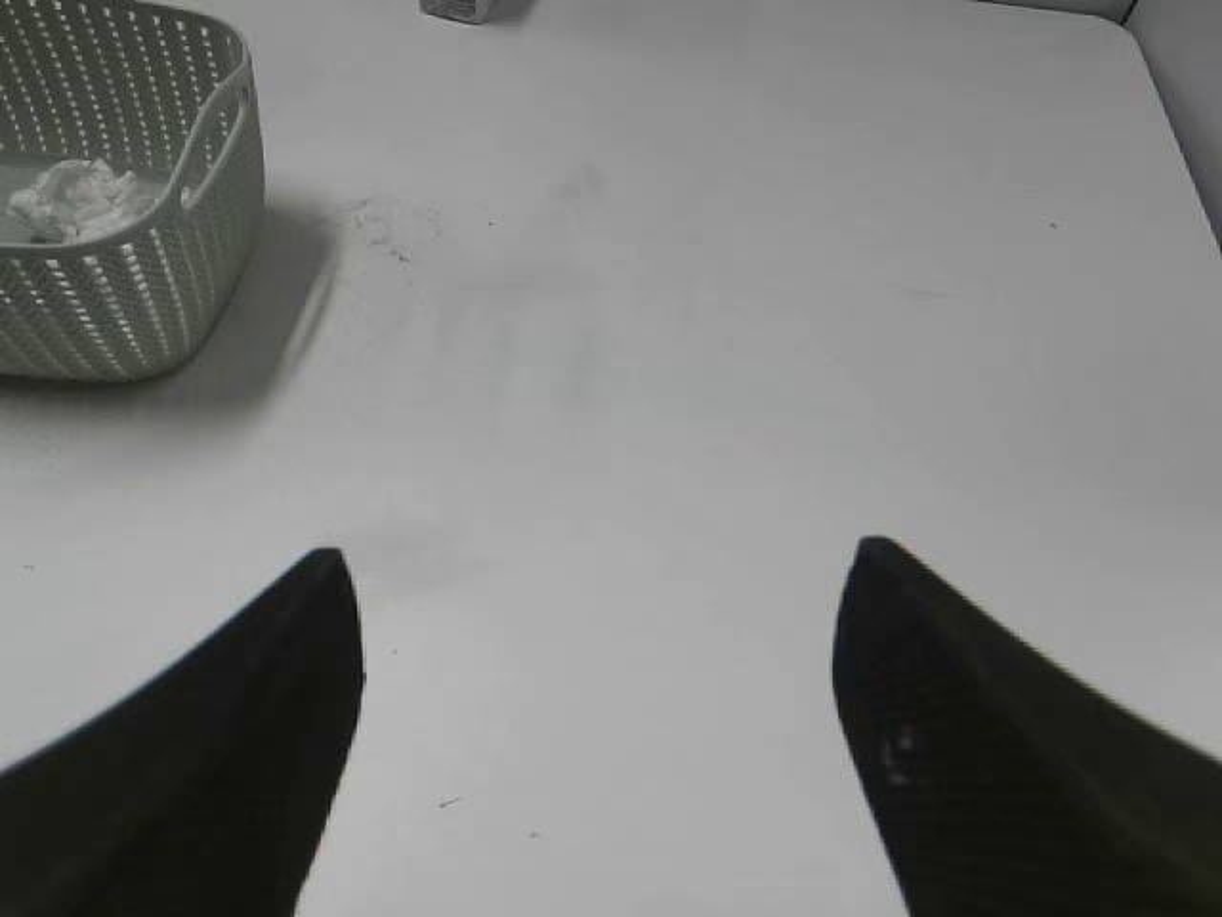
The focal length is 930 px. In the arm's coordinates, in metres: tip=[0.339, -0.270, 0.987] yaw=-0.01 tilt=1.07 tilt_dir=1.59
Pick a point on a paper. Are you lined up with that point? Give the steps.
Paper: at (67, 197)
Where the gripper would land, going straight down: (626, 914)
Gap right in the image ≈ -0.238 m
Gap up in the image ≈ 0.280 m
Image right, in the arm's axes = (cos(yaw), sin(yaw)) = (cos(-0.01), sin(-0.01)) = (1.000, -0.010)
Image up, in the arm's axes = (-sin(yaw), cos(yaw)) = (0.010, 1.000)
Move = gap right × image right + gap up × image up = -0.238 × (1.000, -0.010) + 0.280 × (0.010, 1.000) = (-0.235, 0.282) m
Goal = tip + move = (0.339, -0.270) + (-0.235, 0.282) = (0.104, 0.012) m
Length of the move = √((-0.235)² + 0.282²) = 0.367 m
Lined up (within 0.02 m)? 0.367 ≥ 0.02, so no
